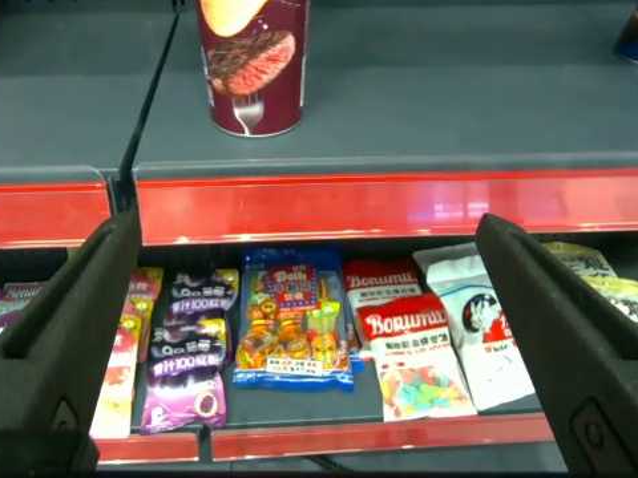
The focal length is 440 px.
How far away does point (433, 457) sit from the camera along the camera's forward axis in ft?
2.00

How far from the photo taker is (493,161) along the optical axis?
0.891ft

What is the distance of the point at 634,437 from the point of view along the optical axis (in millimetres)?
76

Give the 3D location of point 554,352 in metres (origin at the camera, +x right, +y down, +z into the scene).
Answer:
(0.050, 0.024, 0.097)

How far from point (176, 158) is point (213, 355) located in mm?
385

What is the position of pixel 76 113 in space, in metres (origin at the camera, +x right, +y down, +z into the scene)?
(-0.169, -0.088, 0.289)

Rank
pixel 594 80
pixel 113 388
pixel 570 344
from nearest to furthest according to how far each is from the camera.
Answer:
pixel 570 344 → pixel 594 80 → pixel 113 388

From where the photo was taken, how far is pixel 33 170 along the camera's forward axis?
0.24 meters

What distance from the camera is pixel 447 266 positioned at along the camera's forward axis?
26.57 inches

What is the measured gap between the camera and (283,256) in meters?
0.69

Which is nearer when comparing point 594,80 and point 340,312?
point 594,80

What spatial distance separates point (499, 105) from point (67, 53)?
359mm

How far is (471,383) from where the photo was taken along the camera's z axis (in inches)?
23.70

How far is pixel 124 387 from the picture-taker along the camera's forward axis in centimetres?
52.8

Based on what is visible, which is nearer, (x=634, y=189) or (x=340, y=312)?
(x=634, y=189)

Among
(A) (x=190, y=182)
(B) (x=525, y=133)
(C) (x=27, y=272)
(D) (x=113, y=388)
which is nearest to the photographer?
(A) (x=190, y=182)

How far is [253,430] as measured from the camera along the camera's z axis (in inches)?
21.03

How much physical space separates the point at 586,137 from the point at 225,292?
481 mm

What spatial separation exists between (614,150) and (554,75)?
0.395 feet

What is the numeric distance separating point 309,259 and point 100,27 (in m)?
0.42

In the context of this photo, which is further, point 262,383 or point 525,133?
point 262,383

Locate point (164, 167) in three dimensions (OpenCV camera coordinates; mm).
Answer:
(-90, -41, 246)

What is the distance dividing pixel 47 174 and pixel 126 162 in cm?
4.5
